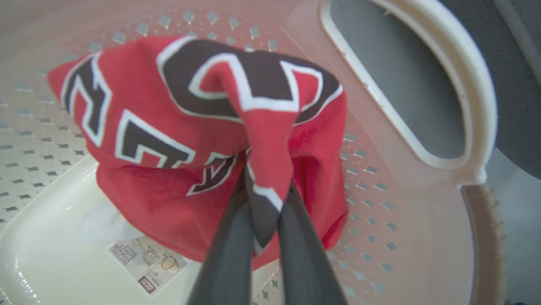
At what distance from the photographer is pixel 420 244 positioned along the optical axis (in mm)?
112

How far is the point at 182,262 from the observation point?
19.7 cm

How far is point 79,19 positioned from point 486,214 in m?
0.20

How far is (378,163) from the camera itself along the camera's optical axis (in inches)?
4.79

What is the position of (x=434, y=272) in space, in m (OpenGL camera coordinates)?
(0.085, -0.065, -0.103)

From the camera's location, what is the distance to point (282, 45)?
0.12 meters

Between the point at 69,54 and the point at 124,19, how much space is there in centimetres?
3.4

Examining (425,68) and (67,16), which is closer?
(67,16)

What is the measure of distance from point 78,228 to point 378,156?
255 mm

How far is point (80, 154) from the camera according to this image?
0.538 ft

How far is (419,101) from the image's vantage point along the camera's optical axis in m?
0.30

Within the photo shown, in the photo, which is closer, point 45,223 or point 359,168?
point 359,168

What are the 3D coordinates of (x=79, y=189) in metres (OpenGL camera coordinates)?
(-0.174, -0.039, -0.179)

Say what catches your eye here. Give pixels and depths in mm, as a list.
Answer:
- label [148, 261]: 191 mm

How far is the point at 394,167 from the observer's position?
0.12 meters

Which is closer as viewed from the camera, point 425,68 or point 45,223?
point 45,223

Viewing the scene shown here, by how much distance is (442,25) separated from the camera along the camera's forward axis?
0.06 meters

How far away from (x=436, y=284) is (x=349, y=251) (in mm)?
57
